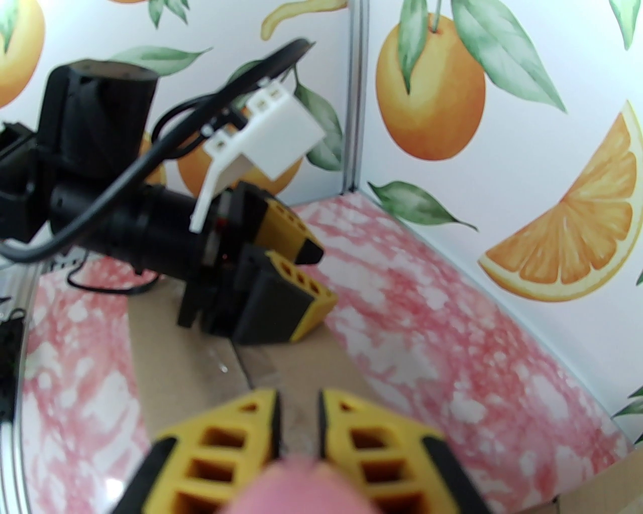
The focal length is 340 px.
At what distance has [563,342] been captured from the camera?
0.351m

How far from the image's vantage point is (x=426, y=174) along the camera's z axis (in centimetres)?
57.8

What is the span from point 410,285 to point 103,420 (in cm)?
46.4

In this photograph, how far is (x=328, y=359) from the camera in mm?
200

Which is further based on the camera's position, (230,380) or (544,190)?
(544,190)

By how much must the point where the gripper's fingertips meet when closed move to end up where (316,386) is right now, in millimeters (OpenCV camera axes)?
(7, 36, 93)

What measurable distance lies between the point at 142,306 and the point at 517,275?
495 millimetres

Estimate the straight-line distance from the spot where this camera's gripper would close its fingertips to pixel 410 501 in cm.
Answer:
4.6

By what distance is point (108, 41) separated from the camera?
42.4cm

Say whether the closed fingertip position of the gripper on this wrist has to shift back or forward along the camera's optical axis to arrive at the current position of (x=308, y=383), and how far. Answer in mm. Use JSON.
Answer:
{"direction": "forward", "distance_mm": 95}

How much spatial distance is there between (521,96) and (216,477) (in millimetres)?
500

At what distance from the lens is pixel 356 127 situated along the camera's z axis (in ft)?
2.345

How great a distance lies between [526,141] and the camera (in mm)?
364

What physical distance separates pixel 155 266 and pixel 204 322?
46 millimetres

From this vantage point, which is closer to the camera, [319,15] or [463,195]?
[463,195]

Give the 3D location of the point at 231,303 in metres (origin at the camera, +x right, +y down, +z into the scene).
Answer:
(-0.041, 0.036, 0.190)

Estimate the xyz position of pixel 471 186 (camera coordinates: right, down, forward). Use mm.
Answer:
(276, -88, 485)

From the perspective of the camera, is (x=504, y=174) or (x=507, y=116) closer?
(x=507, y=116)

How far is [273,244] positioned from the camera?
0.261 m

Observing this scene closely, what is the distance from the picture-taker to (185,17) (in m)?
0.463

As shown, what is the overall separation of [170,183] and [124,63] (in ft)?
1.629

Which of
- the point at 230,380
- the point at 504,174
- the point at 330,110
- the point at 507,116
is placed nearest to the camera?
the point at 230,380

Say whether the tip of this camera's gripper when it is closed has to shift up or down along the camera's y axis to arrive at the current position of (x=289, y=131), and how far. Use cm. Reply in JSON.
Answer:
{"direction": "up", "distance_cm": 10.5}

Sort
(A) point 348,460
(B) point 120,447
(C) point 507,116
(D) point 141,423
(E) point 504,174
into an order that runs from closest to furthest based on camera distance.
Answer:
(A) point 348,460
(B) point 120,447
(D) point 141,423
(C) point 507,116
(E) point 504,174

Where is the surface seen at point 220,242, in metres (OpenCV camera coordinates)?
(-0.048, 0.001, 0.199)

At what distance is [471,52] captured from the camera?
39.5 cm

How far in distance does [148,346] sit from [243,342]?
0.219 feet
